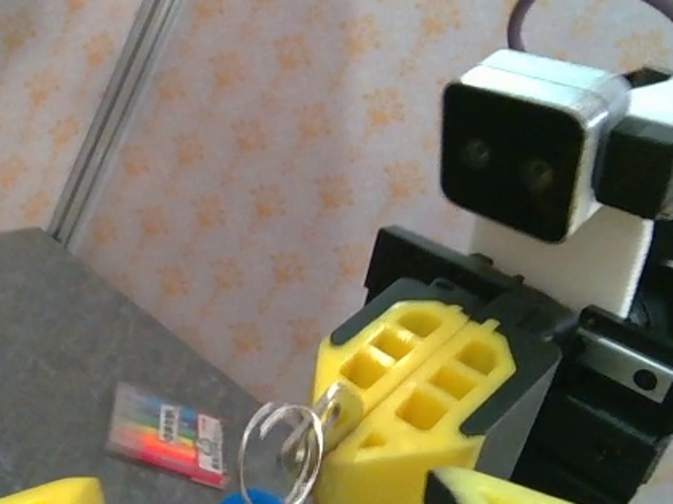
Judging by depth only, is the point at (431, 278) nearer to the viewer than the point at (420, 365)? Yes or no? No.
How far does the point at (562, 318) lie from the point of view of this shot (millimeters)? No need to be exact. Roughly 183 mm.
What depth would a depth sensor at the camera report for the point at (577, 29) (millimeters)? No need to be exact. I'd say 728 mm.
i need the depth for the point at (325, 427)
(in millimeters) No need to be exact. The point at (325, 427) sits about 149 mm away.
Roughly how much farther back than the point at (566, 369) is the point at (0, 195) (millimeters)? No need to be exact. Roughly 616 mm.
Taking depth into account, what's the distance between the point at (0, 195) and the point at (431, 278) (millimeters)? No need to be exact. They're about 775 mm apart.
Measure how far the point at (562, 318) and the point at (577, 29) are from each other. (in millimeters) No need to be exact. 636 mm or so.
